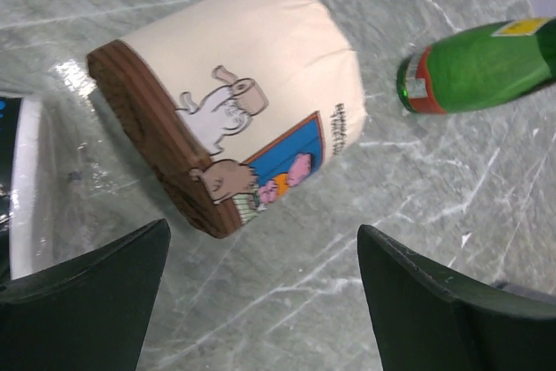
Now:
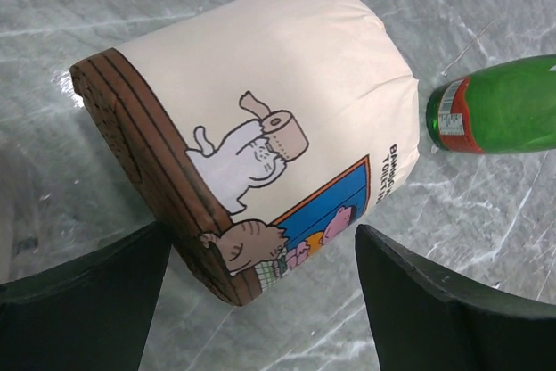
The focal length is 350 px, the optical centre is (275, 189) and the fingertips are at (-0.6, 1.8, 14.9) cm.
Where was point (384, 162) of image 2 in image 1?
[332, 118]
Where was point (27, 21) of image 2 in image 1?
[55, 11]
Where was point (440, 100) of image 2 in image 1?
[407, 67]
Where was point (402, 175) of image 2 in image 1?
[352, 129]
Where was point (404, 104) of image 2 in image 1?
[344, 71]
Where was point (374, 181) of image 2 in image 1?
[326, 133]
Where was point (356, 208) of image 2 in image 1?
[314, 155]
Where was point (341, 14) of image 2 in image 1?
[292, 3]
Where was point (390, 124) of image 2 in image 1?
[334, 87]
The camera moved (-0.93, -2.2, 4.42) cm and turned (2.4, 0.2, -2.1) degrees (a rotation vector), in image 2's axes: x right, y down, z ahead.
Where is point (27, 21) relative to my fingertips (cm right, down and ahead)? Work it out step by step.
Match in image 1: (55, 11)
Lens distortion: small
Corrected for the turn = (55, 11) rotated by (-2.4, -0.2, 2.1) degrees = (64, 21)
Disparity in x = 64 - 27 = 37 px
Pixels from centre = 64 - 275 = -211 px
Depth = (focal length · move right - pixels from centre · move ahead) / disparity = (350 · (-0.93) - (-211) · 4.42) / 37 = (-325.5 - (-932.62)) / 37 = 607.12 / 37 = 16.4 cm
Right of the camera ≈ -11.8 cm
Down from the camera ≈ -8.0 cm
From the fingertips = (right, down, depth) - fingertips = (-11.8, -8.0, 16.4) - (-0.6, 1.8, 14.9) = (-11.2, -9.8, 1.5) cm
Between the fingers? no
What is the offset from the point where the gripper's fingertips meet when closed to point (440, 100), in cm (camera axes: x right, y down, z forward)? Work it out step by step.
Match in image 1: (407, 67)
Lens distortion: small
Corrected for the turn = (407, 67) rotated by (-2.4, -0.2, 2.1) degrees = (408, 88)
Disparity in x = 408 - 440 = -32 px
Pixels from centre = 408 - 275 = 133 px
Depth = (focal length · move right - pixels from centre · move ahead) / disparity = (350 · (-0.93) - 133 · 4.42) / (-32) = (-325.5 - 587.86) / (-32) = -913.36 / (-32) = 28.5 cm
Right of the camera ≈ 13.7 cm
Down from the camera ≈ -7.4 cm
From the fingertips = (right, down, depth) - fingertips = (13.7, -7.4, 28.5) - (-0.6, 1.8, 14.9) = (14.3, -9.2, 13.6) cm
Between the fingers? no
